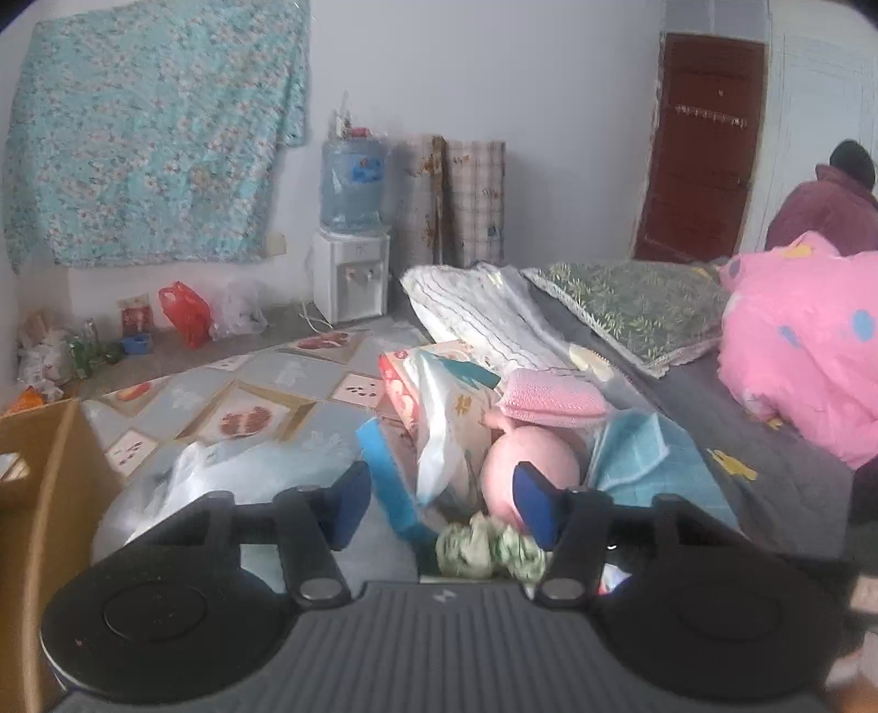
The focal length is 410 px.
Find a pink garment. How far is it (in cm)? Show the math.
Location: (535, 397)
Edge pixels: (551, 426), (558, 374)
Size in the image = √((558 - 551)² + (426 - 374)²) = 52 px
True size ≈ 4.1 cm
Distance from the camera = focal length × true size / size in the image = 410 × 4.1 / 52 = 32.3 cm
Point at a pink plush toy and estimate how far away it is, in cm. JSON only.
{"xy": [535, 444], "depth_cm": 29.2}
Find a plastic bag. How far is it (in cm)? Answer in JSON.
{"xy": [184, 307], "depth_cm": 136.2}
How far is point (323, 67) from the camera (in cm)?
125.1
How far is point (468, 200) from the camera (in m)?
1.667
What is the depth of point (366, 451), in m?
0.307
